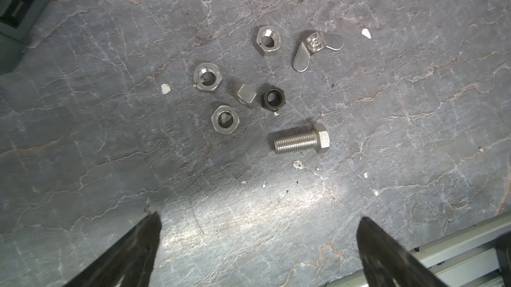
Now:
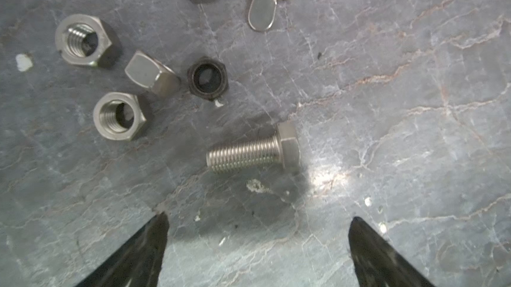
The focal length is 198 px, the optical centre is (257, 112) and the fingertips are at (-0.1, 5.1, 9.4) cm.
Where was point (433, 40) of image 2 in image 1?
[396, 77]
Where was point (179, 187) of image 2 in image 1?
[253, 165]
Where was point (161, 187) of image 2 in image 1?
[242, 165]
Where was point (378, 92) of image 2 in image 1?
[367, 107]
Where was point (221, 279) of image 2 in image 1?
[278, 227]
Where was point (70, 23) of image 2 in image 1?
[203, 67]
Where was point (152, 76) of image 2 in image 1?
[251, 97]
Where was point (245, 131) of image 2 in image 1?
[292, 130]
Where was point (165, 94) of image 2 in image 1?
[253, 106]
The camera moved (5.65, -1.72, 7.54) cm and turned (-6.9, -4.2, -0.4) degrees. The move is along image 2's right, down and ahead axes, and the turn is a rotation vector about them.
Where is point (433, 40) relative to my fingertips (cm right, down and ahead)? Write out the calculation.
Same point in image 1: (396, 77)
Lens distortion: small
With the camera's turn undone = (396, 77) rotated by (6.9, 4.2, 0.4) degrees = (424, 50)
Parallax in y = 50 − 40 = 10 px
Pixels from centre = 50 − 112 = -62 px
Depth = (focal length × move down − pixels from centre × move ahead) / parallax = (198 × (-1.72) − (-62) × 7.54) / 10 = (-340.56 − (-467.48)) / 10 = 126.92 / 10 = 12.7 cm
Right of the camera ≈ 11.3 cm
Down from the camera ≈ -4.3 cm
Offset = (right, down, depth) − fingertips = (11.3, -4.3, 12.7) − (-0.1, 5.1, 9.4) = (11.4, -9.4, 3.3) cm
Between the fingers? no
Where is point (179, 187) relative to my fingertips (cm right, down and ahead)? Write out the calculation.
Same point in image 1: (253, 165)
Lens distortion: small
With the camera's turn undone = (253, 165) rotated by (6.9, 4.2, 0.4) degrees = (267, 140)
Parallax in x = 267 − 179 = 88 px
Pixels from centre = 267 − 257 = 10 px
Depth = (focal length × move right − pixels from centre × move ahead) / parallax = (198 × 5.65 − 10 × 7.54) / 88 = (1118.7 − 75.4) / 88 = 1043.3 / 88 = 11.9 cm
Right of the camera ≈ -4.7 cm
Down from the camera ≈ 4.2 cm
Offset = (right, down, depth) − fingertips = (-4.7, 4.2, 11.9) − (-0.1, 5.1, 9.4) = (-4.6, -0.9, 2.5) cm
Between the fingers? no
